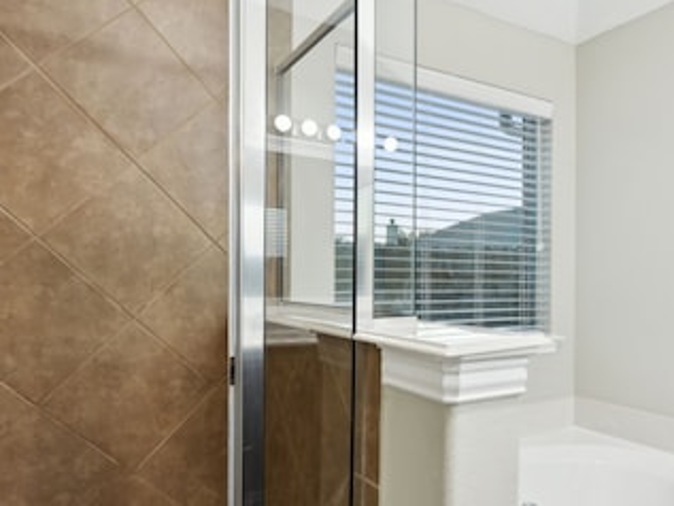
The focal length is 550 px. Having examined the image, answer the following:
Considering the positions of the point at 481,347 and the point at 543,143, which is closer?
the point at 481,347

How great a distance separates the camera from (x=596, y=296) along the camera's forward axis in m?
2.38

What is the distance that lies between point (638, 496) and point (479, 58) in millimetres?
1903

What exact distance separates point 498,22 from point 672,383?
1.72 meters

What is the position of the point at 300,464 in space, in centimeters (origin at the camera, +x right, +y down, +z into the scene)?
(-6, 41, 105)

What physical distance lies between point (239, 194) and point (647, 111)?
2004mm

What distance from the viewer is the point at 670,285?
6.74ft

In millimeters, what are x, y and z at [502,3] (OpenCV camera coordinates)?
(721, -1061, 2296)

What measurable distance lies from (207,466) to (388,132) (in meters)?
1.32

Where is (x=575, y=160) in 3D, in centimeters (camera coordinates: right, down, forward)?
(117, -45, 253)

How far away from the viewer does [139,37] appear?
1.79 metres

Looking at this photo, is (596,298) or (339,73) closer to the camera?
(339,73)

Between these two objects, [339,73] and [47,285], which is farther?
[47,285]

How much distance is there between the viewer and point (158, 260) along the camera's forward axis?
1794mm

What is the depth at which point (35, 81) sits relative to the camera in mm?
1679

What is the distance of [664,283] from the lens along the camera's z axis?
6.82ft

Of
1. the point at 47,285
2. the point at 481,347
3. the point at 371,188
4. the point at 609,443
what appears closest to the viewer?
the point at 481,347

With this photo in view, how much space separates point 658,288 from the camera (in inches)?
82.7

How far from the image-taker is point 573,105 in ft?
8.37

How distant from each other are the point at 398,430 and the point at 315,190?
46 centimetres

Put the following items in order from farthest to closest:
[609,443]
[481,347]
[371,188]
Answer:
[609,443] → [371,188] → [481,347]

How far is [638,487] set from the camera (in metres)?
1.89

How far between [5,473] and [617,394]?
7.29 ft
